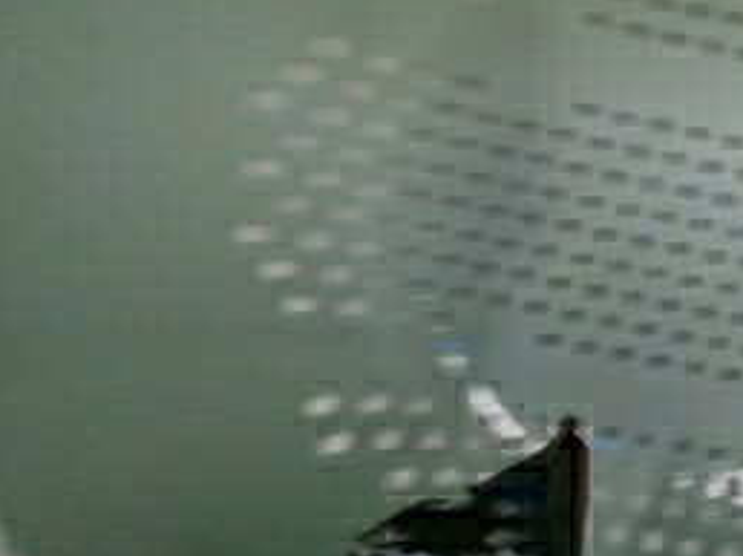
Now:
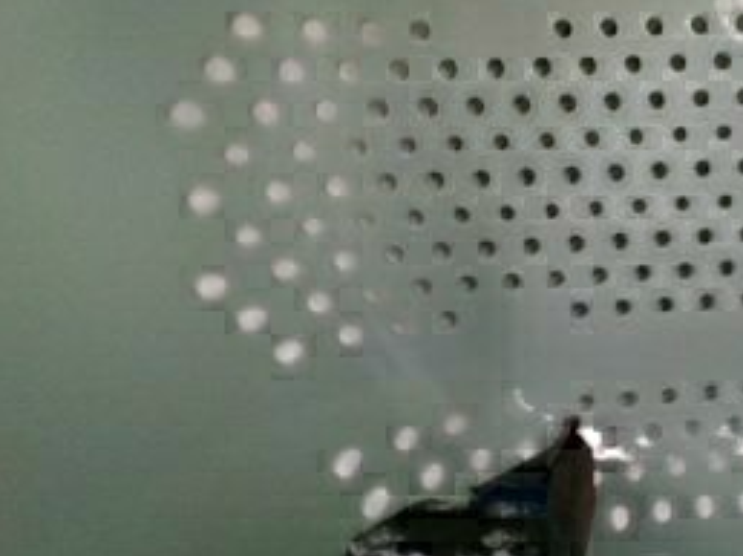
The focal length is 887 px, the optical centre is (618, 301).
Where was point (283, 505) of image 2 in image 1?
out of view
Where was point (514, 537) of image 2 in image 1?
on the gripper
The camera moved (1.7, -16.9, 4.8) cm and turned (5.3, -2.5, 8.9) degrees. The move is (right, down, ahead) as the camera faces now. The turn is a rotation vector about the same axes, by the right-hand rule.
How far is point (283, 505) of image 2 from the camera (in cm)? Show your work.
Same point in image 1: out of view, so can't triangulate
Estimated depth ≈ 17.7 cm
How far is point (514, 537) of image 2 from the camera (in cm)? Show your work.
Same point in image 1: it moves with the camera, so can't triangulate
Estimated depth ≈ 11.6 cm
